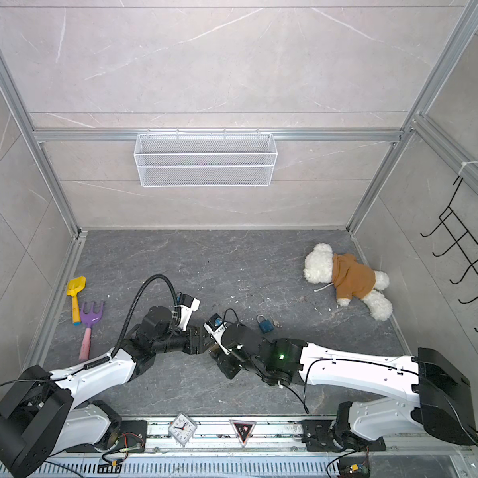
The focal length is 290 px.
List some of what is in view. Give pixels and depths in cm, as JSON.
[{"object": "blue padlock", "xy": [266, 326], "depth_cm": 94.5}, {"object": "yellow toy shovel", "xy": [76, 285], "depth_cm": 103.3}, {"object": "small white clock", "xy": [183, 429], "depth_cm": 74.8}, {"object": "white wire mesh basket", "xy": [254, 167], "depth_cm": 101.3}, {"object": "white teddy bear brown hoodie", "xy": [350, 278], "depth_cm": 97.8}, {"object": "red triangle warning sign", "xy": [243, 429], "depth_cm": 75.3}]
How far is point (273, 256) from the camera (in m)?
1.141
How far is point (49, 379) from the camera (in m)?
0.466
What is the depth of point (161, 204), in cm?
117.5
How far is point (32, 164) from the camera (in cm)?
98.0
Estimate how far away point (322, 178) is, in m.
1.085
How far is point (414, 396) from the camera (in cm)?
43.0
